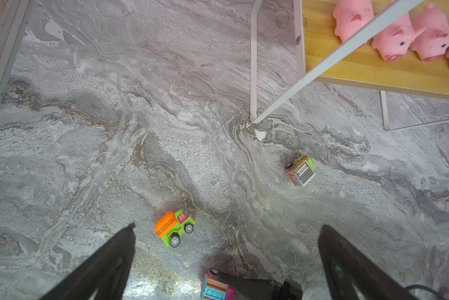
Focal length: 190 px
Depth aside, aligning with the white leg @ x=252, y=72 needs a move of 47 mm to the right and 16 mm up.
The forward offset of the orange-green truck from the gripper's fingertips along the gripper's pointing direction is 112 mm.
Looking through the camera, the white leg @ x=252, y=72 is about 346 mm away.
